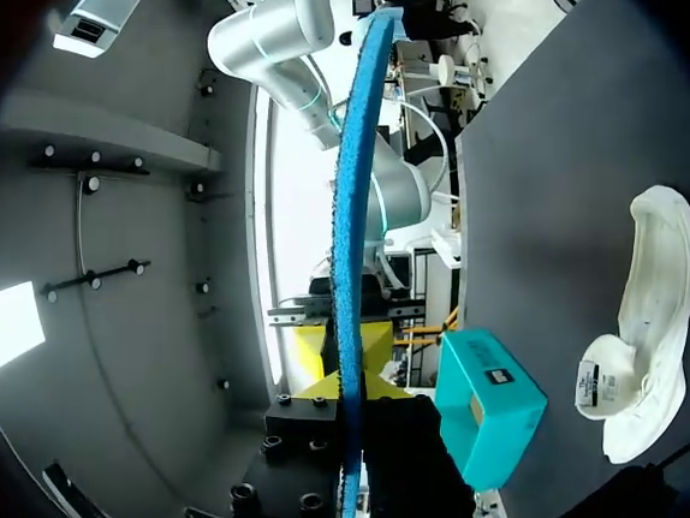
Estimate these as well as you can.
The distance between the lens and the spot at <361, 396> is 8.6 centimeters.
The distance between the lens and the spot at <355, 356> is 7.6 centimeters.
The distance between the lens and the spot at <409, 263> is 271.0 centimeters.
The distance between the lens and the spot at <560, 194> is 30.8 centimeters.
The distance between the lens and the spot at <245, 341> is 314.3 centimeters.
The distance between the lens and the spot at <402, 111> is 248.3 centimeters.
